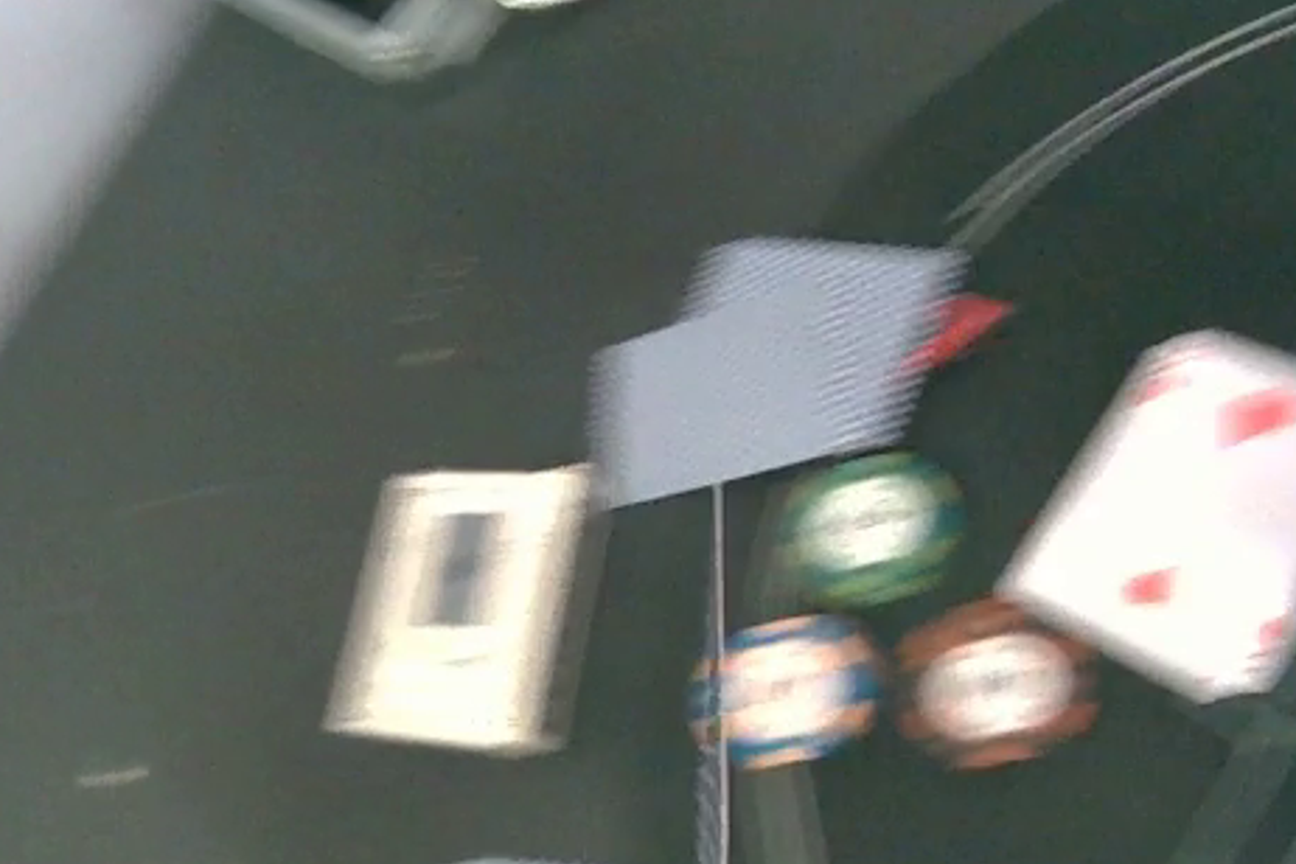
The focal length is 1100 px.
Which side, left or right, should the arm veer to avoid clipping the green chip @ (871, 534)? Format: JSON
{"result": "left"}
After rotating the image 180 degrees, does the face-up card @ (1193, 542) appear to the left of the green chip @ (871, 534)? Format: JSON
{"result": "yes"}
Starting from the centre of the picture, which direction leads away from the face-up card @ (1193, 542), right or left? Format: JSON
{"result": "left"}
